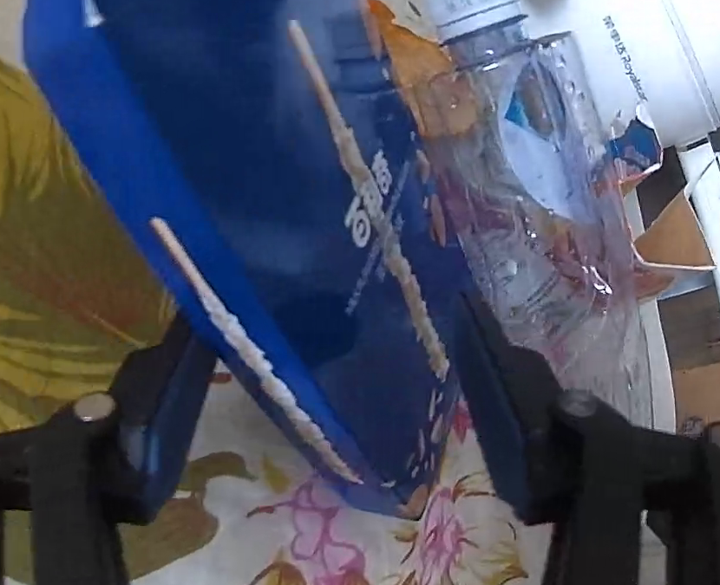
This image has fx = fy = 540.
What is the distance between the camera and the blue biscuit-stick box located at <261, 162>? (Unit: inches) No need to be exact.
3 in
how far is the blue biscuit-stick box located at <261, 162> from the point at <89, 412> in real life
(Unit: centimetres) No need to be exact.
5 cm
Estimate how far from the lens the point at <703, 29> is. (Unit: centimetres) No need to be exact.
25 cm
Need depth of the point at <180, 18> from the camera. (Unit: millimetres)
67 mm
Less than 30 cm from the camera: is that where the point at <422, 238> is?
yes
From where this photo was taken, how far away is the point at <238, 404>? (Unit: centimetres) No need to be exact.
14 cm
